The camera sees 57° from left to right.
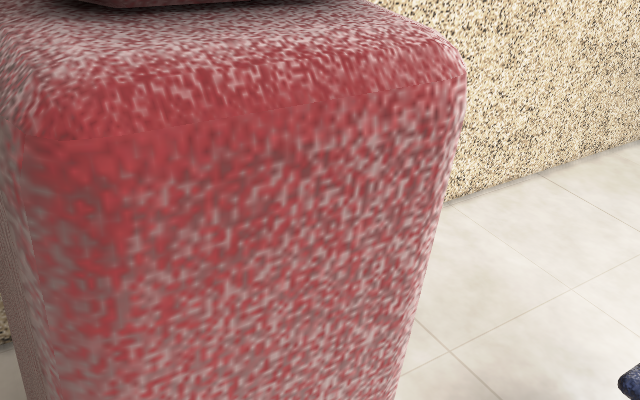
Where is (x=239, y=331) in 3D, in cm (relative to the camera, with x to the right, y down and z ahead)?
(-5.3, 8.7, 38.7)

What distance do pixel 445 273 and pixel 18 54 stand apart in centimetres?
153.6

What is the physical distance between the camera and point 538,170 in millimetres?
2320

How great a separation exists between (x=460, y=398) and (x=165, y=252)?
1172mm

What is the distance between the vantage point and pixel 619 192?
2254mm

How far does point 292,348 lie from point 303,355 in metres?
0.017

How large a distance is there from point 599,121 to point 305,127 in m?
2.385

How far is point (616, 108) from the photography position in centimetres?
243.1

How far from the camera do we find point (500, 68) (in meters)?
1.861

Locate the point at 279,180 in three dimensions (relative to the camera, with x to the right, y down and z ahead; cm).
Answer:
(-2.4, -1.1, 34.1)

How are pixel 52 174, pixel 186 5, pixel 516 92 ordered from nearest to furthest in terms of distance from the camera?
1. pixel 52 174
2. pixel 186 5
3. pixel 516 92

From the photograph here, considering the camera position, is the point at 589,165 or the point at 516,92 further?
the point at 589,165

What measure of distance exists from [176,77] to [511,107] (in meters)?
1.868

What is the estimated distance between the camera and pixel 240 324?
38.4 centimetres

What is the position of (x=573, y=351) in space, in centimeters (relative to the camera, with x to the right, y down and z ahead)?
(64.8, 38.7, 149.8)

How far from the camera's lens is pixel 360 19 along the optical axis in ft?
1.319

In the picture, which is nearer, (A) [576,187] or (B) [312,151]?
(B) [312,151]

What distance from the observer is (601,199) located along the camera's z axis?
7.195 feet

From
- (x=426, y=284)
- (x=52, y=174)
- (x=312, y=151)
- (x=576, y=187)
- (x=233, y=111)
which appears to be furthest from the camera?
(x=576, y=187)

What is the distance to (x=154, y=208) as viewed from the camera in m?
0.301

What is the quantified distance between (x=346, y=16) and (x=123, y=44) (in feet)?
0.526

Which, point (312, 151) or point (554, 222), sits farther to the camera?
point (554, 222)

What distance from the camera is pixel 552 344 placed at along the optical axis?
151.2 cm
